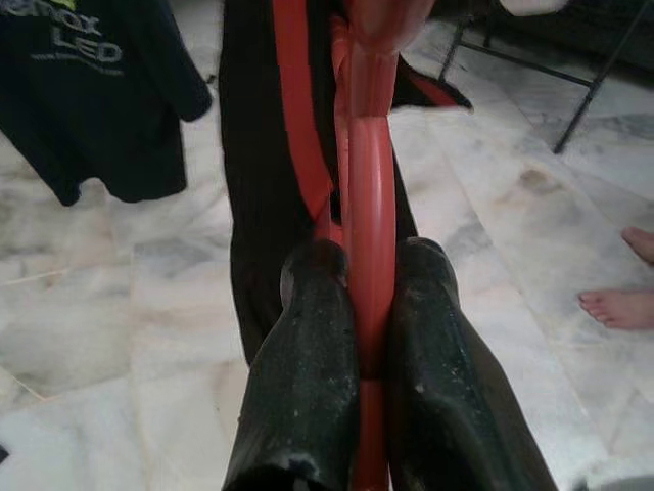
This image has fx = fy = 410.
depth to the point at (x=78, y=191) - 93.3 cm
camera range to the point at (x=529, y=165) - 113.2 cm
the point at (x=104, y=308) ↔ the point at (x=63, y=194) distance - 26.9 cm
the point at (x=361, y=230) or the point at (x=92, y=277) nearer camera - the point at (x=361, y=230)
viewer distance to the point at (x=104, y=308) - 89.5 cm
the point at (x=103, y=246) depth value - 98.4 cm
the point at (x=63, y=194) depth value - 91.1 cm
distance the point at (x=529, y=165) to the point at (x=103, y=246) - 112.4 cm
